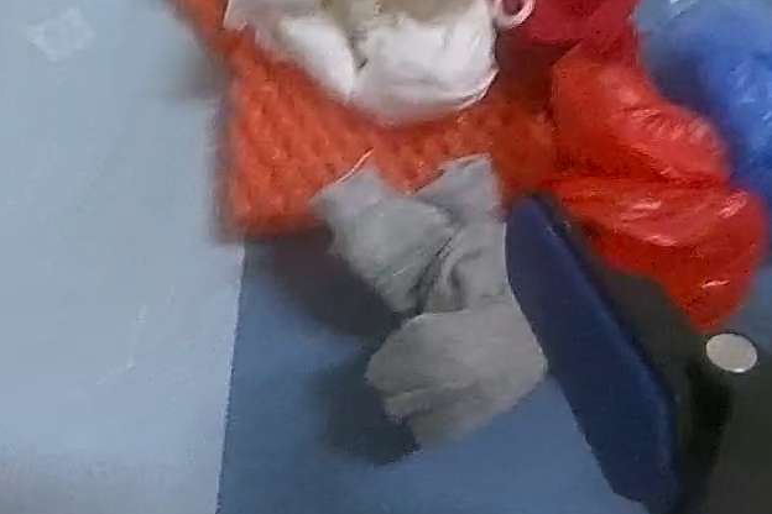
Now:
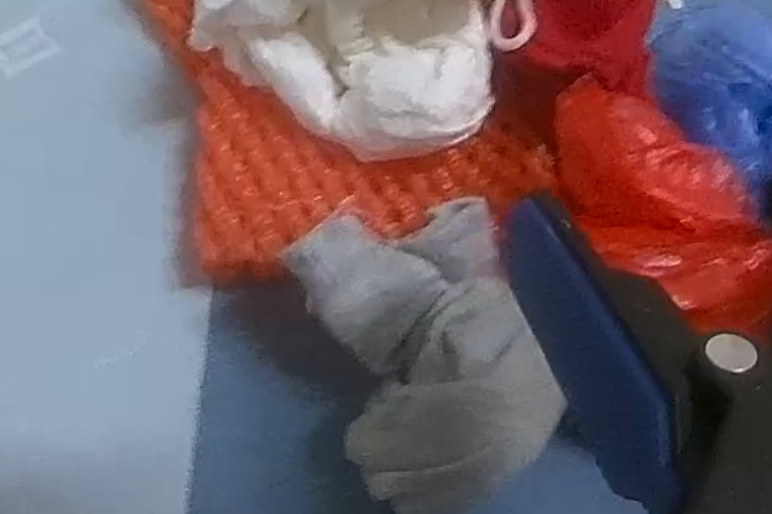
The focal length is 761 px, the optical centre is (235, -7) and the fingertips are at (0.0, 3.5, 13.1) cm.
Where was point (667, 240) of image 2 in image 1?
[649, 187]
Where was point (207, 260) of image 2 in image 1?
[240, 215]
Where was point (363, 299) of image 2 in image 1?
[382, 242]
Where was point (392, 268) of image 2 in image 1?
[407, 216]
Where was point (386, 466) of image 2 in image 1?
[403, 387]
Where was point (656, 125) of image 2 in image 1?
[640, 88]
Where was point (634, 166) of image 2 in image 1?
[619, 123]
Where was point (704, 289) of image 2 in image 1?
[681, 230]
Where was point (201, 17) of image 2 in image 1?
out of view
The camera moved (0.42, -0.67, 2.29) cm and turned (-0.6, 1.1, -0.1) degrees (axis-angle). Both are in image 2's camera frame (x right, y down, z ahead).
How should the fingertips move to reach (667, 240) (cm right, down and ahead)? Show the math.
Match in image 1: (649, 187)
Lens distortion: too large to triangulate
Depth: about 12.8 cm
Right of the camera: about 8.6 cm
Down from the camera: about 4.9 cm
From the fingertips = (right, down, depth) - fingertips = (8.6, 4.9, 12.8) - (0.0, 3.5, 13.1) = (8.6, 1.4, -0.3) cm
Would the fingertips close on that exact spot? no
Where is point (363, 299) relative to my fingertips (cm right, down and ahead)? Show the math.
Match in image 1: (382, 242)
Lens distortion: too large to triangulate
Depth: about 14.1 cm
Right of the camera: about 2.5 cm
Down from the camera: about 6.1 cm
From the fingertips = (right, down, depth) - fingertips = (2.5, 6.1, 14.1) - (0.0, 3.5, 13.1) = (2.5, 2.6, 1.0) cm
Would the fingertips close on that exact spot? no
